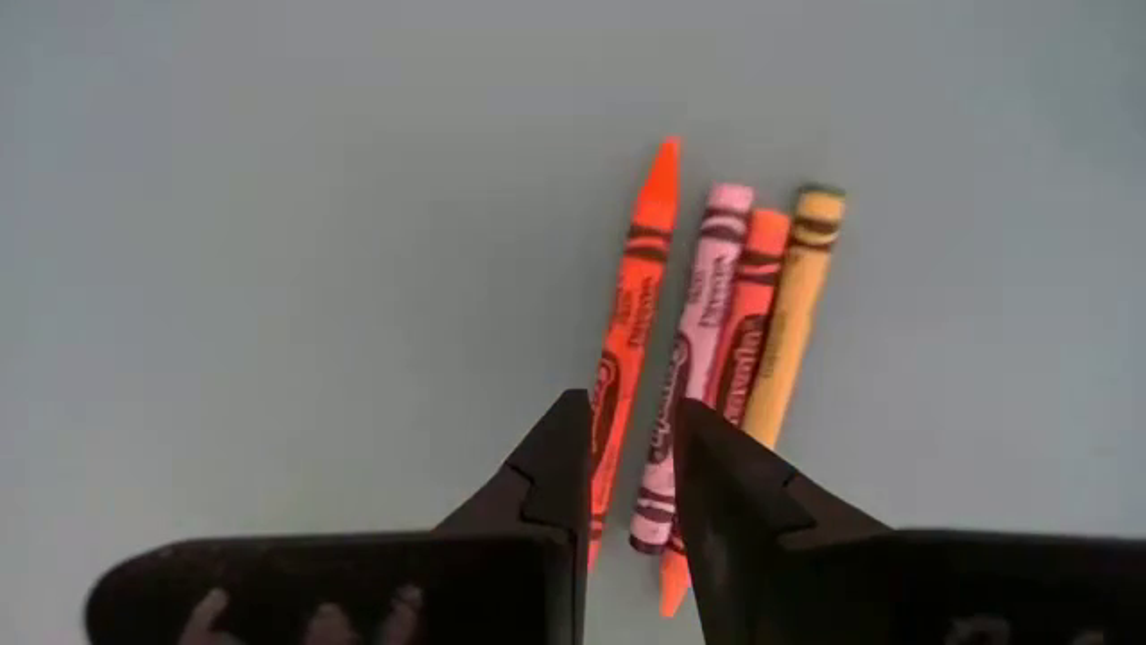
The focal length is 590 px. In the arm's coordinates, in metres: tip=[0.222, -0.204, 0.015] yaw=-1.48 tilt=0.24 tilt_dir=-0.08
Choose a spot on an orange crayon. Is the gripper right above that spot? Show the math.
Orange crayon: at (616, 387)
Spot straight below the gripper: (629, 408)
Error right in the picture ≈ -0.003 m
Error up in the picture ≈ 0.004 m
Picture right, in the arm's axes = (cos(yaw), sin(yaw)) = (cos(-1.48), sin(-1.48)) = (0.091, -0.996)
Picture up, in the arm's axes = (-sin(yaw), cos(yaw)) = (0.996, 0.091)
Move = error right * picture right + error up * picture up = -0.003 * (0.091, -0.996) + 0.004 * (0.996, 0.091) = (0.004, 0.003) m
Target = tip + move = (0.222, -0.204) + (0.004, 0.003) = (0.226, -0.201) m
Distance to move = sqrt(0.004^2 + 0.003^2) = 0.005 m
Lined up (within 0.02 m)? 0.005 < 0.02, so yes
